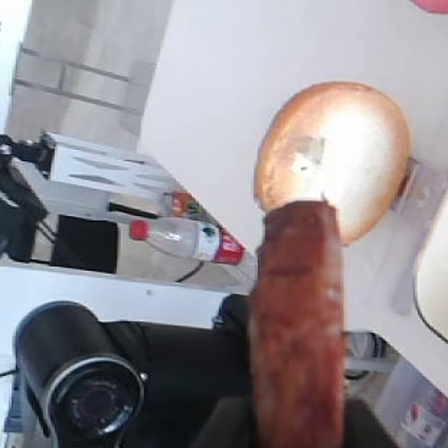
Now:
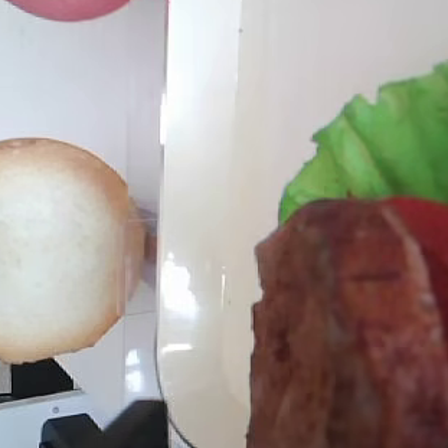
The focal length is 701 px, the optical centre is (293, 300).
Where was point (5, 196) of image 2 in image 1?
[341, 123]
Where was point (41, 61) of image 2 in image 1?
[315, 9]
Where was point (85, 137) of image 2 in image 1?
hidden
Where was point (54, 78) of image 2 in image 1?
[328, 28]
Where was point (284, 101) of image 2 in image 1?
out of view
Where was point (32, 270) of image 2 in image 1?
[335, 180]
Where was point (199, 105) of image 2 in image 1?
out of view
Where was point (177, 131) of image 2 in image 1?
out of view
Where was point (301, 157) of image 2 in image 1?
out of view
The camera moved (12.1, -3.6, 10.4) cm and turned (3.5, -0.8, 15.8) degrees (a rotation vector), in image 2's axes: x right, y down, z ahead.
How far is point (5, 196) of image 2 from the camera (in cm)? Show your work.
In image 1: (341, 123)
Lens distortion: small
With the camera's turn undone = (341, 123) rotated by (-3.5, 0.8, -15.8) degrees = (306, 160)
Disparity in x = 306 - 5 = 301 px
Pixels from centre = 306 - 293 = 13 px
Depth = (focal length * move right - pixels from centre * move ahead) / disparity = (701 * 12.1 - 13 * 10.4) / 301 = (8482.1 - 135.2) / 301 = 8346.9 / 301 = 27.7 cm
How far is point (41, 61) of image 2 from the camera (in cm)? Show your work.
In image 1: (315, 9)
Lens distortion: small
With the camera's turn undone = (315, 9) rotated by (-3.5, 0.8, -15.8) degrees = (252, 61)
Disparity in x = 252 - 41 = 211 px
Pixels from centre = 252 - 293 = -41 px
Depth = (focal length * move right - pixels from centre * move ahead) / disparity = (701 * 12.1 - (-41) * 10.4) / 211 = (8482.1 - (-426.4)) / 211 = 8908.5 / 211 = 42.2 cm
